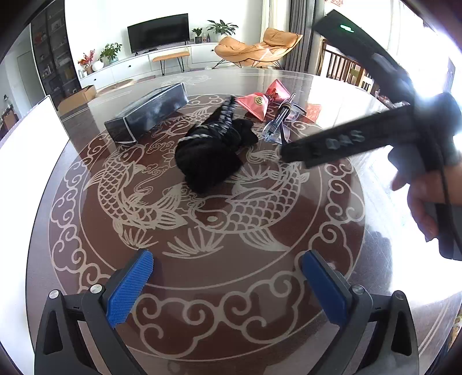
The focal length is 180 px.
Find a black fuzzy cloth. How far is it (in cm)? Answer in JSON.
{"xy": [211, 156], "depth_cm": 13.1}
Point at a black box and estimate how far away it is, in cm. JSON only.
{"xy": [153, 112], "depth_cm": 17.8}
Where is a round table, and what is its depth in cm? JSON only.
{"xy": [341, 231], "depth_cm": 12.3}
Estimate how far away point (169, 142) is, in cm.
18.3
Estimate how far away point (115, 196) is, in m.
0.142
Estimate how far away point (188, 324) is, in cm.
8.8
